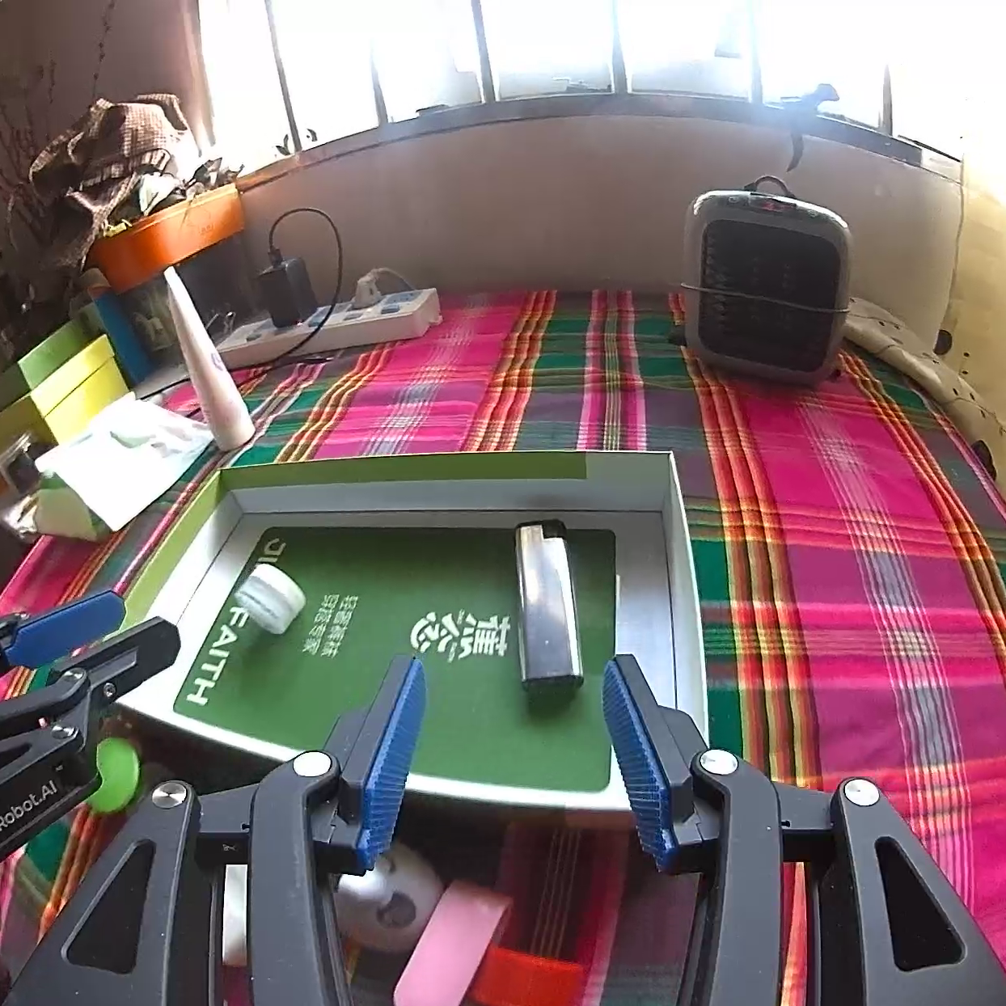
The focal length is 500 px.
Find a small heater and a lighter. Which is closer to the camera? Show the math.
Small heater: pixel (767, 288), depth ≈ 26.4 cm
Lighter: pixel (548, 607), depth ≈ 18.7 cm
Compare the depths: 18.7 < 26.4
Closer to the camera: lighter
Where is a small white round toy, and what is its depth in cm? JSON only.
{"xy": [388, 902], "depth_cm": 11.1}
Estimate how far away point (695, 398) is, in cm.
30.1
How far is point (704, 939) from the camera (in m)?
0.04
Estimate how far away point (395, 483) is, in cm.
23.7
